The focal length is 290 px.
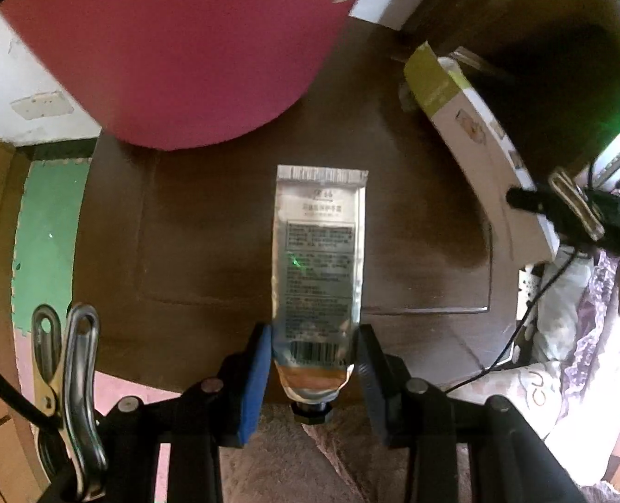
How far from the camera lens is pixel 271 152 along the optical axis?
0.199m

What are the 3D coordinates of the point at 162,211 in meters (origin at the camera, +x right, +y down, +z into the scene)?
(-0.101, -0.028, 0.176)

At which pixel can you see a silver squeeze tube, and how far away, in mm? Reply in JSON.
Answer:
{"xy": [317, 257], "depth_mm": 115}

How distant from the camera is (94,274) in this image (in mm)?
160

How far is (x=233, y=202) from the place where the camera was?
0.619ft

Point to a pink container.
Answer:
(160, 35)

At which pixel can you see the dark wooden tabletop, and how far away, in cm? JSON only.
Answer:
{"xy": [202, 230], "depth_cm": 18.2}

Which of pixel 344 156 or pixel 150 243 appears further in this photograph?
pixel 344 156

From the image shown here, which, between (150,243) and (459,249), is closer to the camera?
(150,243)

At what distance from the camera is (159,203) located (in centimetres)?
17.6

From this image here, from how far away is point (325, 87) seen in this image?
217 millimetres

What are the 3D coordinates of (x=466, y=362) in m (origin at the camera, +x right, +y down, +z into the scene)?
(0.150, 0.105, 0.229)

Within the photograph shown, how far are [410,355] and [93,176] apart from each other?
0.941 ft

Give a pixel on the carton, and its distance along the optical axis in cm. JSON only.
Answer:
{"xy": [466, 127], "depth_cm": 20.7}

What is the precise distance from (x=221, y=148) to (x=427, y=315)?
20.9 cm

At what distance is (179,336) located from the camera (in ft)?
0.560

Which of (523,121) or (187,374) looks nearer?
(187,374)

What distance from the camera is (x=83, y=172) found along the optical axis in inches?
22.73

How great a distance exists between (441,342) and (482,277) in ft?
0.259

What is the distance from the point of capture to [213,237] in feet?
0.600

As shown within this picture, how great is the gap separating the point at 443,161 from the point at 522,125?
17.1cm
